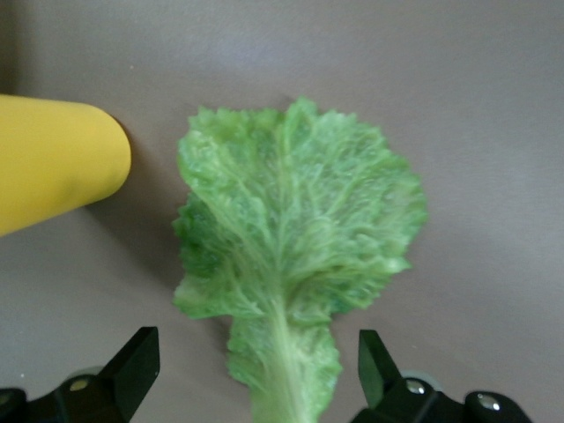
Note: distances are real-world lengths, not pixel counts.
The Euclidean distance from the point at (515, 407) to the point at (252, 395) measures 0.117 m.
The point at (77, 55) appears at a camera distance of 0.162 m.
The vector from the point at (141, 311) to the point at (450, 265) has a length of 0.167 m.
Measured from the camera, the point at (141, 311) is 0.190 m away.
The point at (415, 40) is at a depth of 0.149 m.
